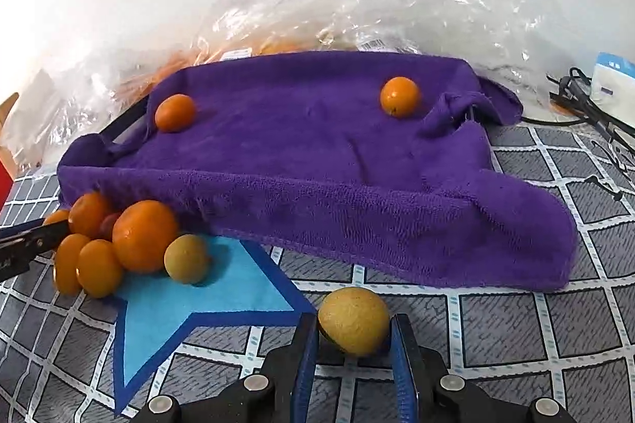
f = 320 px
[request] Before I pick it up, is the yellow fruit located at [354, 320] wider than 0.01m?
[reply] Yes.
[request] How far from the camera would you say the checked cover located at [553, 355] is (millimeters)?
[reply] 108mm.
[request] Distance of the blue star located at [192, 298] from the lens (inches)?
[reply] 5.7in.
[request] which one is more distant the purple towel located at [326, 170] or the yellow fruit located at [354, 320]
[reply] The purple towel.
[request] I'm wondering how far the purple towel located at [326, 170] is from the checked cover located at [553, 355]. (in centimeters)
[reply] 15.6cm.
